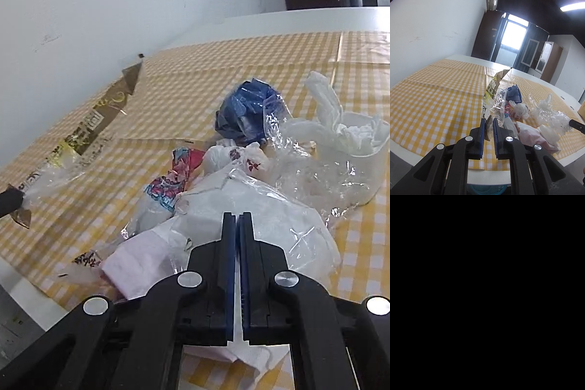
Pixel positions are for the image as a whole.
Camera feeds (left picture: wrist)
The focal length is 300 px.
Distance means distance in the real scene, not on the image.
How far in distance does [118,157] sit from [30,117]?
388mm

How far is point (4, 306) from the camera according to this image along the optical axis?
629 mm

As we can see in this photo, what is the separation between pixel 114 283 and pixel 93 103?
58.7 centimetres

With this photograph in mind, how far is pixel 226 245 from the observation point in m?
0.104

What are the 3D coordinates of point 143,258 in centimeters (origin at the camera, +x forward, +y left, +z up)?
(19.1, 3.4, -4.2)

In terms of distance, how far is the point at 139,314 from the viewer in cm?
7.2

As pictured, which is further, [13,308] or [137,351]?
[13,308]

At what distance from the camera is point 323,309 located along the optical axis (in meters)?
0.068

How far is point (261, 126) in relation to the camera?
0.312 meters

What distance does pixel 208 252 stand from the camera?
0.104 metres

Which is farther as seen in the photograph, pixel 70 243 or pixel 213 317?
pixel 70 243

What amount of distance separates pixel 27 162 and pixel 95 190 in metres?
0.262

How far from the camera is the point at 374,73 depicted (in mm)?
392

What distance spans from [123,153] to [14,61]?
1.414 feet

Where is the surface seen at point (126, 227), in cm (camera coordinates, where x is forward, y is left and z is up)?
(30.4, 7.2, -3.4)

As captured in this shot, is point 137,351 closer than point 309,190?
Yes

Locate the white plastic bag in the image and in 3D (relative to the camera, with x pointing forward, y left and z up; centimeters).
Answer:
(275, 226), at (13.7, -3.8, -1.5)

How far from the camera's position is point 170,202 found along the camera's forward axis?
0.287 meters
